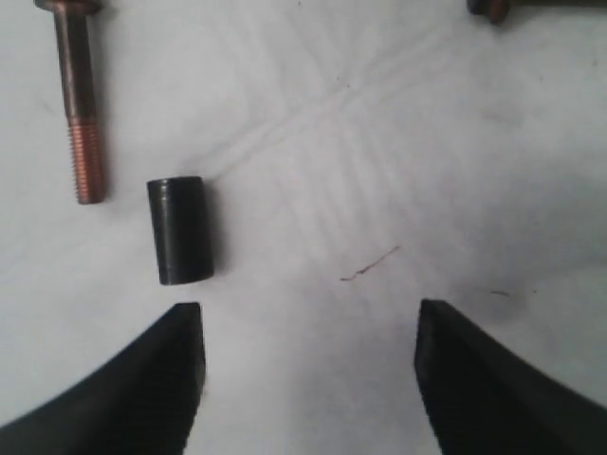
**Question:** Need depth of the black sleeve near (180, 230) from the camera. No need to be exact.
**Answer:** Looking through the camera, the black sleeve near (180, 230) is about 152 millimeters away.

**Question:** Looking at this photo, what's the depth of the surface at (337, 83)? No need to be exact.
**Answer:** Measured from the camera, the surface at (337, 83) is 156 millimeters away.

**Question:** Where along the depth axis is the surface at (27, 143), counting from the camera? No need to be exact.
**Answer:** The estimated depth of the surface at (27, 143) from the camera is 175 millimeters.

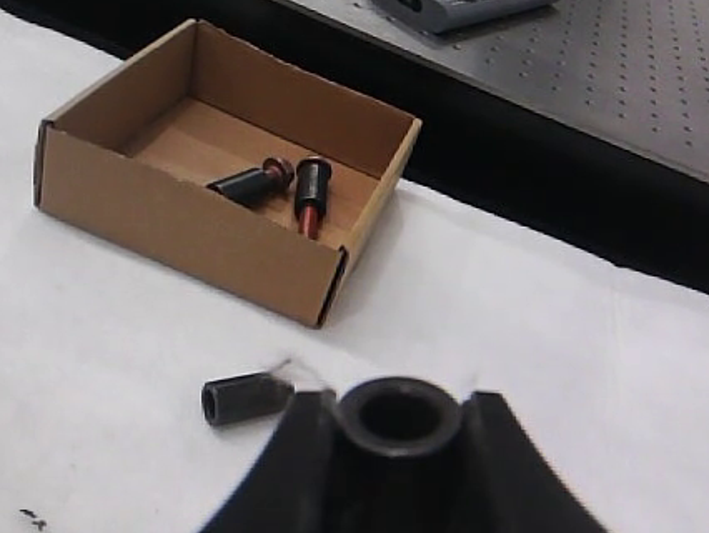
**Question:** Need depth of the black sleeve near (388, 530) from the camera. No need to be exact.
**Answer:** Looking through the camera, the black sleeve near (388, 530) is about 107 millimeters away.

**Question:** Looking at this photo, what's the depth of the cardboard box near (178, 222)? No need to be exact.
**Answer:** Measured from the camera, the cardboard box near (178, 222) is 382 millimeters away.

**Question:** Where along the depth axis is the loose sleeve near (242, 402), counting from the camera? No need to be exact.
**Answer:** The estimated depth of the loose sleeve near (242, 402) from the camera is 334 millimeters.

